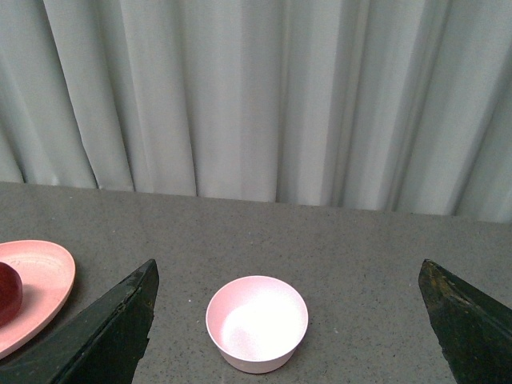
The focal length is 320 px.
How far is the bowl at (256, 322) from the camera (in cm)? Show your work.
True size ~ 12.0 cm
Edge pixels: (228, 362), (282, 281)
Apparent size = sqrt((282 - 228)**2 + (362 - 281)**2) = 97 px
Distance from the camera = focal length * true size / apparent size = 320 * 12.0 / 97 = 39.6 cm
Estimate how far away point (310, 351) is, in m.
0.389
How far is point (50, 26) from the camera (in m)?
0.545
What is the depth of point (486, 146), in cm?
61.4
